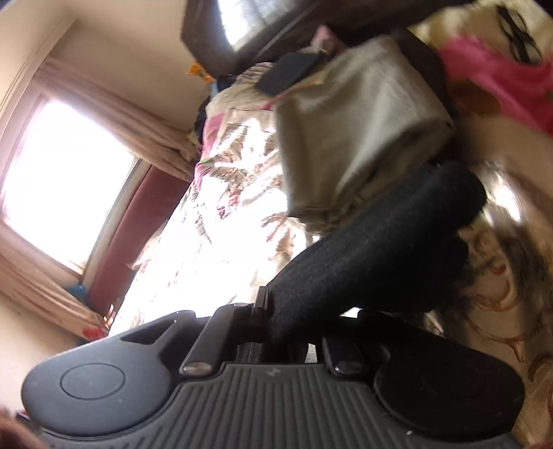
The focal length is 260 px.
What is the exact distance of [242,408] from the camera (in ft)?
0.144

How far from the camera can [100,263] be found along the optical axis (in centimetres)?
212.3

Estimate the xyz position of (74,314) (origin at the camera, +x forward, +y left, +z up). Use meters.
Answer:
(1.887, 1.960, -0.783)

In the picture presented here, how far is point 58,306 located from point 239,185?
2.501 meters

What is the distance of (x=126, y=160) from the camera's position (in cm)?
214.0

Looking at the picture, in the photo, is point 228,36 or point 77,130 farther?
point 77,130

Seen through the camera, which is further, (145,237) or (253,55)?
(145,237)

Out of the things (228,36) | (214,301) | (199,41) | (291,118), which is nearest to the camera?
(291,118)

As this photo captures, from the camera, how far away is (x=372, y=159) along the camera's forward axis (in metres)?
0.190

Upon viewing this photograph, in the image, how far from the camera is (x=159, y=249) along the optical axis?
1.095 m

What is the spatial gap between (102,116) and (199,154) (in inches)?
39.13

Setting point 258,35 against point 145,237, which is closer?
point 258,35

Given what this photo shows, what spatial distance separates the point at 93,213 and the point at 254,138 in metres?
2.365

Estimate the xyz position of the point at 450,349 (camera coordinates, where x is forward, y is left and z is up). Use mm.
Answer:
(55, -50, -32)

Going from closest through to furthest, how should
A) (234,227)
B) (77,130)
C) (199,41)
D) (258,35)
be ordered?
1. (234,227)
2. (258,35)
3. (199,41)
4. (77,130)

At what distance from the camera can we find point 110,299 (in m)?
2.105

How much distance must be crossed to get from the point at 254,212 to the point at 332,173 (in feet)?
0.783

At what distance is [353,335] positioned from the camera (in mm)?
72

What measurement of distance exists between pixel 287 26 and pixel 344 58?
0.488 meters

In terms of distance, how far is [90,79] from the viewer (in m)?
1.581

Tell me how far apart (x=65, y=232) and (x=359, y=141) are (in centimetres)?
292.9

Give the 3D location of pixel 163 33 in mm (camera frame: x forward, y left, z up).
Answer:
(1263, 770, 1406)

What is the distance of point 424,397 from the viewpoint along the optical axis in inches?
1.65
